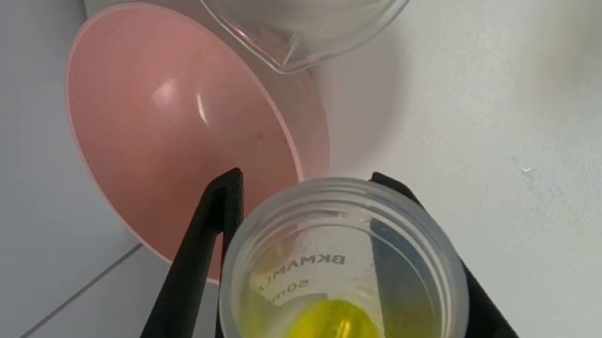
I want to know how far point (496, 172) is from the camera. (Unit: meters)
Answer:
0.251 meters.
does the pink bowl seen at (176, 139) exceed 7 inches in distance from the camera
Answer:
Yep.
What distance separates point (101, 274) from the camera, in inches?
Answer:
16.9 inches.
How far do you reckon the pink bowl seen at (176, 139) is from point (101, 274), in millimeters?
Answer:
190 millimeters.
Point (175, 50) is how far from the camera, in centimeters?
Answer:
27.8 centimeters.
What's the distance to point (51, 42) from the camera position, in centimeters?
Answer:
32.0 centimeters.
